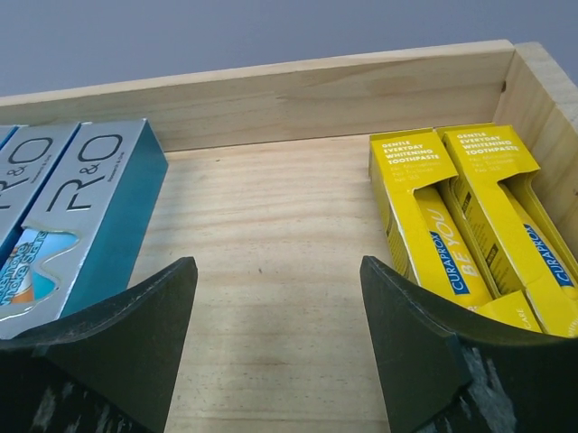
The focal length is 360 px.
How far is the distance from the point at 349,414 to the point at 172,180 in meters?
0.182

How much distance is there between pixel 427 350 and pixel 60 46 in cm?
45.1

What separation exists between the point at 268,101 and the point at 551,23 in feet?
0.903

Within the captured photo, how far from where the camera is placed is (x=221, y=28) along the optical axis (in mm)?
339

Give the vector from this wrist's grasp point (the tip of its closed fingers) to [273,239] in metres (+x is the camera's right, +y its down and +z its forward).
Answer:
(-0.004, -0.008, 0.055)

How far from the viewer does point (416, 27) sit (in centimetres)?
32.1

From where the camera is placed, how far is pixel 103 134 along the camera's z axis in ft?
0.731

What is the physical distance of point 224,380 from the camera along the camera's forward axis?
159mm

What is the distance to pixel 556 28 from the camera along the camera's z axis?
0.313 metres

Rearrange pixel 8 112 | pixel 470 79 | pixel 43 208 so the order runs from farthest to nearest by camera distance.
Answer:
1. pixel 8 112
2. pixel 470 79
3. pixel 43 208

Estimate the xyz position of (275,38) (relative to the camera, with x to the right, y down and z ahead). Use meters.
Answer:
(-0.015, -0.175, 0.341)

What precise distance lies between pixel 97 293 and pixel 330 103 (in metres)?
0.174

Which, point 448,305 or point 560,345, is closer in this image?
point 560,345

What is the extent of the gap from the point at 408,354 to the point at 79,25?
1.384 ft

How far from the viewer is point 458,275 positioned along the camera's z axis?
0.144 m

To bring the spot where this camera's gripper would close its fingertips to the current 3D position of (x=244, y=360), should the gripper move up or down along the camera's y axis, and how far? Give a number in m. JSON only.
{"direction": "down", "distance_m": 0.046}

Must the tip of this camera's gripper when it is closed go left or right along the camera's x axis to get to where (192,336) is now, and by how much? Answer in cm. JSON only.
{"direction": "left", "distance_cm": 4.3}

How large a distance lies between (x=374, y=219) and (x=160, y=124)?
160 mm

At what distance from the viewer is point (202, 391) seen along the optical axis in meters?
0.157

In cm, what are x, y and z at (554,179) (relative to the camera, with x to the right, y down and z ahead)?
(12.7, -1.9, 16.9)

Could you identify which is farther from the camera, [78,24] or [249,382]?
[78,24]

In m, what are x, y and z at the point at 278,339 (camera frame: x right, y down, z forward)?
(-0.006, 0.057, 0.168)

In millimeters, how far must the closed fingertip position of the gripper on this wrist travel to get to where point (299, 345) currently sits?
43

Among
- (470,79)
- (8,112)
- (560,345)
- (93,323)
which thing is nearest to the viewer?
(560,345)

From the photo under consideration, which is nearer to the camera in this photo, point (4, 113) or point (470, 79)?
point (470, 79)

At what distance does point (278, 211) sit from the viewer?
21.6 centimetres

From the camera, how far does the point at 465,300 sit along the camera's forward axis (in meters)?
0.135
